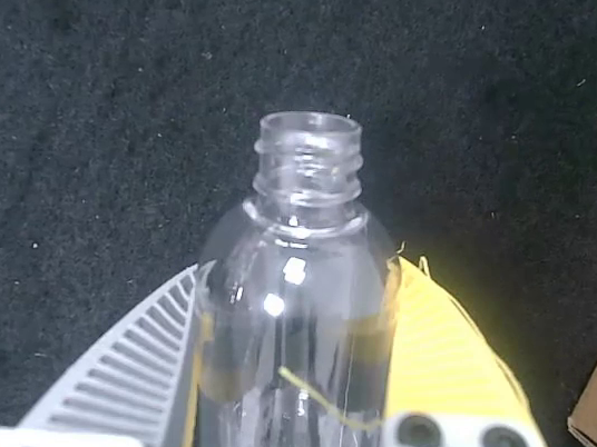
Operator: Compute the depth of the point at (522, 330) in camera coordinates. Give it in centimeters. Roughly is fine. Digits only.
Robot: 15
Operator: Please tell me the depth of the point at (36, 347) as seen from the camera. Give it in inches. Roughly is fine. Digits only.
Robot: 6
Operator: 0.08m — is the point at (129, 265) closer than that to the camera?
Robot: Nope.
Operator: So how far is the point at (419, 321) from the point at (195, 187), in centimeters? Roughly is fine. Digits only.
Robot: 7
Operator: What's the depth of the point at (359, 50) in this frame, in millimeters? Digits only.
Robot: 144
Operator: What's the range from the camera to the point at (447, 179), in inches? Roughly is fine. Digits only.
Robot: 6
